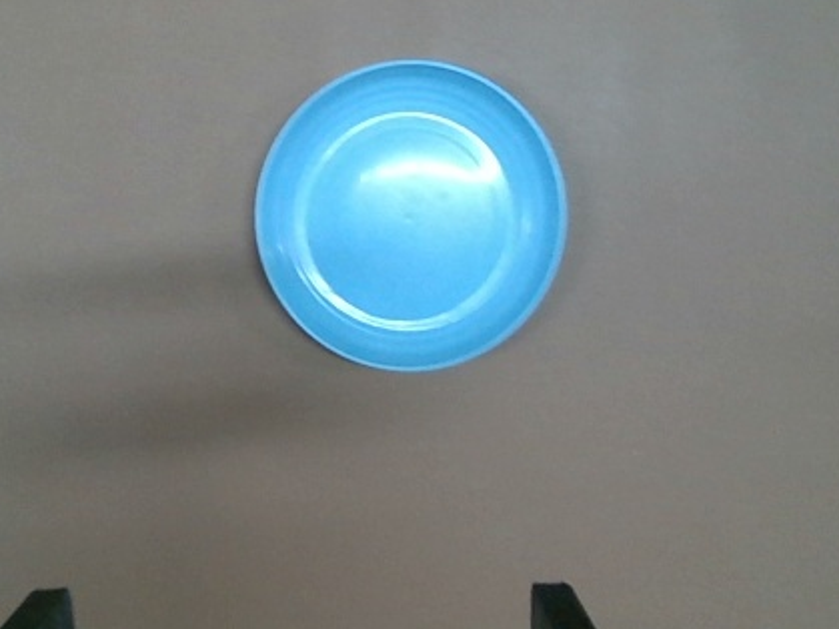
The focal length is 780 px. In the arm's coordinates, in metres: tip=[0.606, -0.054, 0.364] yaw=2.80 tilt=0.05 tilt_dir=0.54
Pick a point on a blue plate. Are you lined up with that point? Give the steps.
Blue plate: at (411, 215)
Going straight down, the gripper lands at: (351, 322)
Offset right in the image ≈ 0.041 m
Offset up in the image ≈ 0.070 m
Image right, in the arm's axes = (cos(yaw), sin(yaw)) = (cos(2.80), sin(2.80)) = (-0.942, 0.335)
Image up, in the arm's axes = (-sin(yaw), cos(yaw)) = (-0.335, -0.942)
Move = offset right · image right + offset up · image up = 0.041 · (-0.942, 0.335) + 0.070 · (-0.335, -0.942) = (-0.062, -0.052) m
Goal = tip + move = (0.606, -0.054) + (-0.062, -0.052) = (0.544, -0.106) m
Length of the move = √((-0.062)² + (-0.052)²) = 0.081 m
Lined up (within 0.02 m)? 0.081 ≥ 0.02, so no
